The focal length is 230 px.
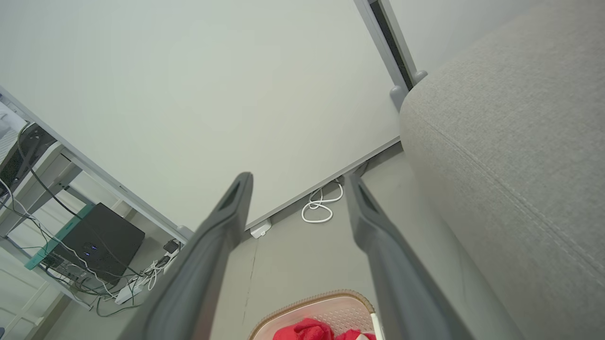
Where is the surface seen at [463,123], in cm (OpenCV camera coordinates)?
(20.1, -5.6, 27.8)

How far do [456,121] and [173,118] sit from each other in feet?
2.386

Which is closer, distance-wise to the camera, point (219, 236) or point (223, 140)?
point (219, 236)

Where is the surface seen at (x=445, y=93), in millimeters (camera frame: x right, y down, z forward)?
(215, -112, 338)

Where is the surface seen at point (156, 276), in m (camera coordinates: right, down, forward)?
(-0.807, 0.605, 1.263)

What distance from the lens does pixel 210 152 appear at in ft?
2.533

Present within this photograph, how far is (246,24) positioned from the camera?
0.588 m

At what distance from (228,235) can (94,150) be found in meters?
0.939

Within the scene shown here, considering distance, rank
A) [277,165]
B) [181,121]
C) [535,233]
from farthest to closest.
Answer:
[277,165] → [181,121] → [535,233]

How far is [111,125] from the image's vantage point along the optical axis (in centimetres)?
70.4

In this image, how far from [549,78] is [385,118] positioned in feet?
1.735

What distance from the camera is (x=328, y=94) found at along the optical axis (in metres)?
0.694

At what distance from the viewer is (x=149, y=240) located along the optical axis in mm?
1889

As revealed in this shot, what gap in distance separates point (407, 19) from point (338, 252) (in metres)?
0.679

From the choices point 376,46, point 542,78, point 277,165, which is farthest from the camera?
point 277,165

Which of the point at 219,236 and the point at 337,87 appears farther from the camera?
the point at 337,87

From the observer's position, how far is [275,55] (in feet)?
2.068

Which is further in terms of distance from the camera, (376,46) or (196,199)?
(196,199)

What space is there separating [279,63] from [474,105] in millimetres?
505

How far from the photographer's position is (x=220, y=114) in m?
0.708

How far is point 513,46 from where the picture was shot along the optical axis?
0.968ft

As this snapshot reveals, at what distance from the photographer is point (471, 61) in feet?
1.116

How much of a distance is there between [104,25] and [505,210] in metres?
0.881
